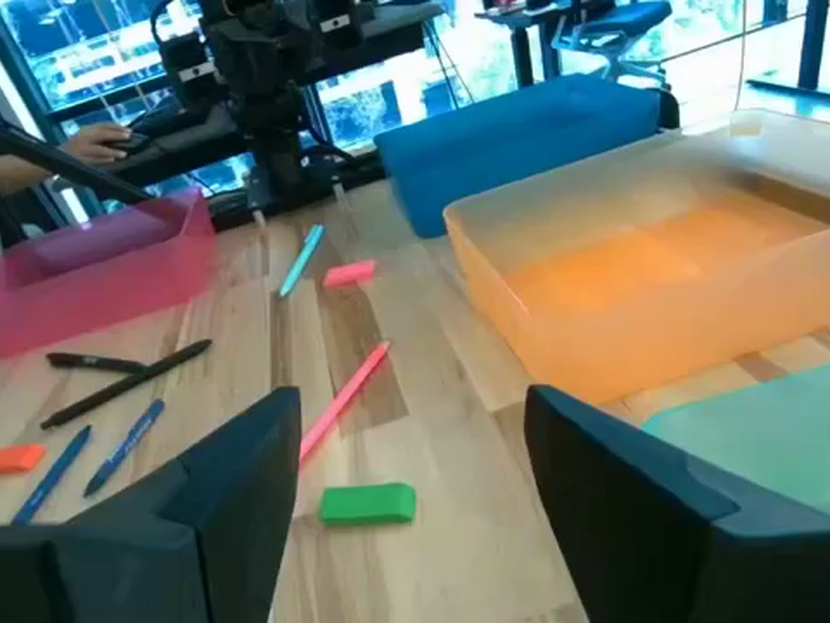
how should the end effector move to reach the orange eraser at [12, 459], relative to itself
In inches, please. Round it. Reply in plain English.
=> The gripper-frame move from the fingertips to the orange eraser at [12, 459] is 11 in left, 7 in down and 10 in forward.
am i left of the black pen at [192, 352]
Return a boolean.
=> False
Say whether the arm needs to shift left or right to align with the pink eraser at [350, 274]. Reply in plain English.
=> For alignment with the pink eraser at [350, 274], the direction of travel is left.
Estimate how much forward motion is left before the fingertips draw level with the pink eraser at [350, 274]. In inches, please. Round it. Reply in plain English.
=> The approach-axis offset between the TCP and the pink eraser at [350, 274] is 16 in.
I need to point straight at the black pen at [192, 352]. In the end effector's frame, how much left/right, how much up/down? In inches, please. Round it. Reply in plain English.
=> Aligning the claw with the black pen at [192, 352] in the gripper's frame takes 6 in left and 6 in down.
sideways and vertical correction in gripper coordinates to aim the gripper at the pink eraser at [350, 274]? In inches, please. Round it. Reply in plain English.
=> The in-plane displacement from the gripper axis to the pink eraser at [350, 274] amounts to 1 in left and 4 in down.
